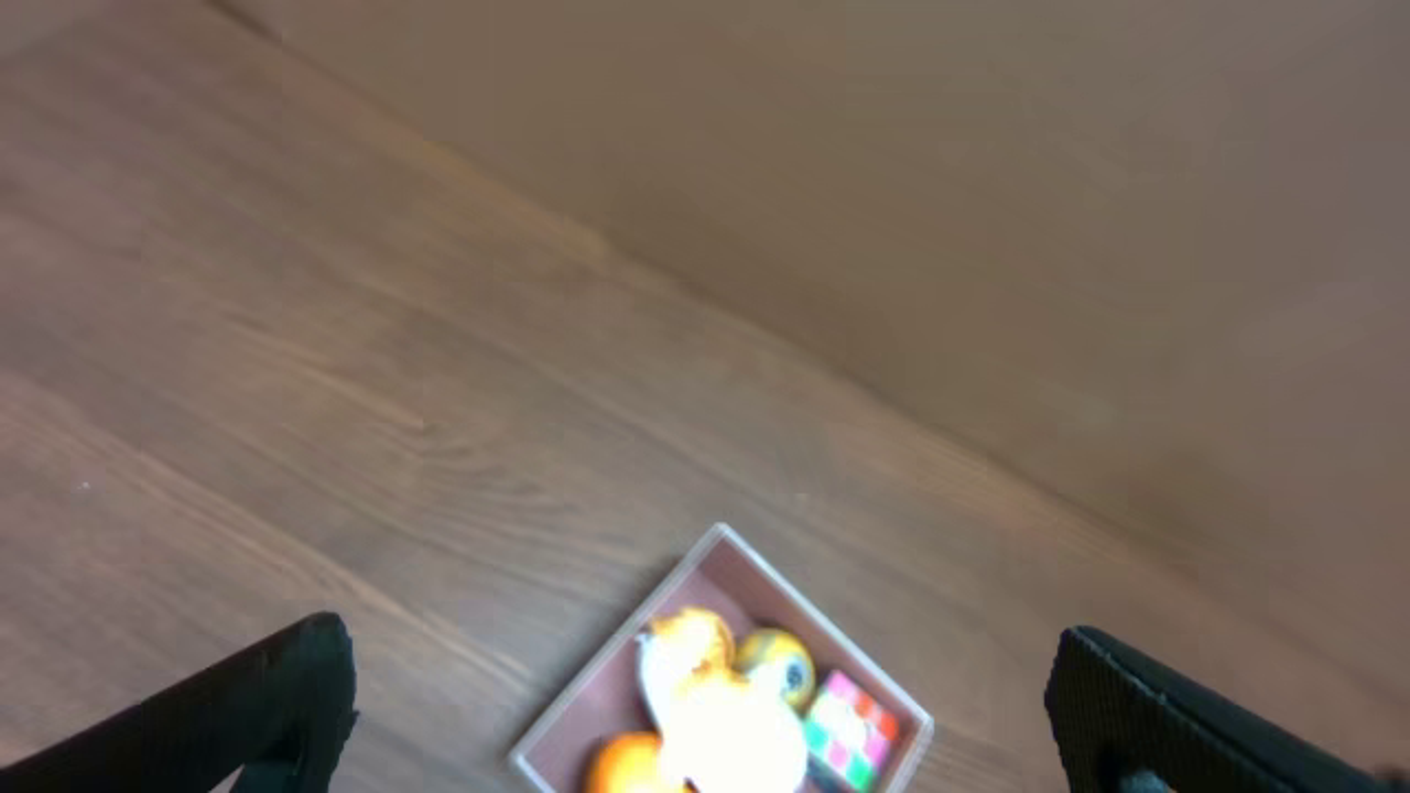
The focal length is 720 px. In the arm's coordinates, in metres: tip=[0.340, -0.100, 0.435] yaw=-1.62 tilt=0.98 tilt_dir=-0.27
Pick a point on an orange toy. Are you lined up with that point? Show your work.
Orange toy: at (640, 745)
Going straight down, the gripper lands at: (490, 751)
Offset right in the image: about 0.087 m
Offset up in the image: about 0.003 m
Image right, in the arm's axes = (cos(yaw), sin(yaw)) = (cos(-1.62), sin(-1.62)) = (-0.049, -0.999)
Image up, in the arm's axes = (-sin(yaw), cos(yaw)) = (0.999, -0.049)
Move = offset right * image right + offset up * image up = 0.087 * (-0.049, -0.999) + 0.003 * (0.999, -0.049) = (-0.001, -0.087) m
Target = tip + move = (0.340, -0.100) + (-0.001, -0.087) = (0.339, -0.187) m
Length of the move = sqrt((-0.001)^2 + (-0.087)^2) = 0.087 m
Lined up (within 0.02 m)? 0.087 >= 0.02, so no
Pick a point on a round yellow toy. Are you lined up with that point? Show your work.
Round yellow toy: at (776, 661)
Going straight down, the gripper lands at: (490, 751)
Offset right in the image: about 0.177 m
Offset up in the image: about 0.058 m
Image right, in the arm's axes = (cos(yaw), sin(yaw)) = (cos(-1.62), sin(-1.62)) = (-0.049, -0.999)
Image up, in the arm's axes = (-sin(yaw), cos(yaw)) = (0.999, -0.049)
Move = offset right * image right + offset up * image up = 0.177 * (-0.049, -0.999) + 0.058 * (0.999, -0.049) = (0.049, -0.180) m
Target = tip + move = (0.340, -0.100) + (0.049, -0.180) = (0.389, -0.280) m
Length of the move = sqrt(0.049^2 + (-0.180)^2) = 0.187 m
Lined up (within 0.02 m)? 0.187 >= 0.02, so no
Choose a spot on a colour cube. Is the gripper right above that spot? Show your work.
Colour cube: at (849, 725)
Going straight down, the gripper lands at: (490, 751)
Offset right in the image: about 0.229 m
Offset up in the image: about 0.018 m
Image right, in the arm's axes = (cos(yaw), sin(yaw)) = (cos(-1.62), sin(-1.62)) = (-0.049, -0.999)
Image up, in the arm's axes = (-sin(yaw), cos(yaw)) = (0.999, -0.049)
Move = offset right * image right + offset up * image up = 0.229 * (-0.049, -0.999) + 0.018 * (0.999, -0.049) = (0.007, -0.230) m
Target = tip + move = (0.340, -0.100) + (0.007, -0.230) = (0.347, -0.330) m
Length of the move = sqrt(0.007^2 + (-0.230)^2) = 0.230 m
Lined up (within 0.02 m)? 0.230 >= 0.02, so no
